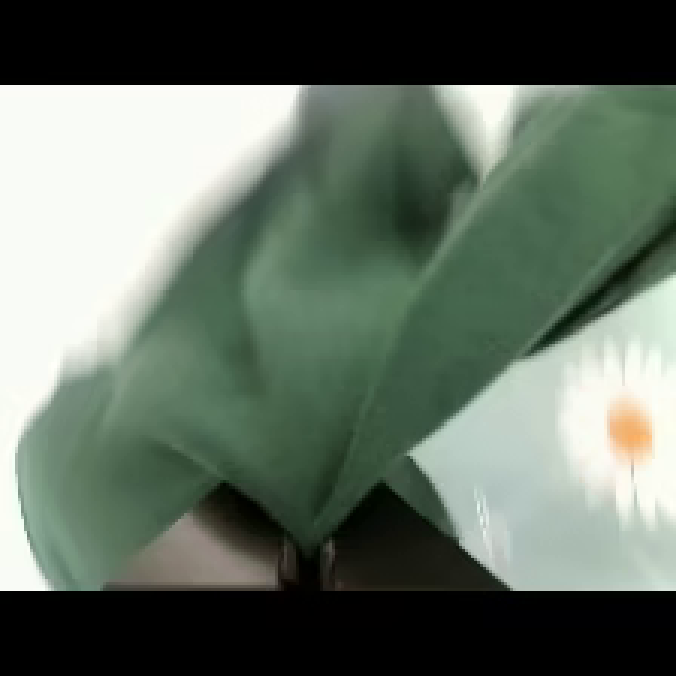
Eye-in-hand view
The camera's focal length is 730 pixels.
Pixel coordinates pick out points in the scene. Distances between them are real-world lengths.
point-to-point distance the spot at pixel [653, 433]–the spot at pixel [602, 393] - 47 millimeters.
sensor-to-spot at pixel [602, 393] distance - 544 millimeters.
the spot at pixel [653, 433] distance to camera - 541 millimeters.
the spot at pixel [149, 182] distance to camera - 524 millimeters.
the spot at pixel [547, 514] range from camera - 512 millimeters.
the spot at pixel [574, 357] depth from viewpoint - 550 millimeters.
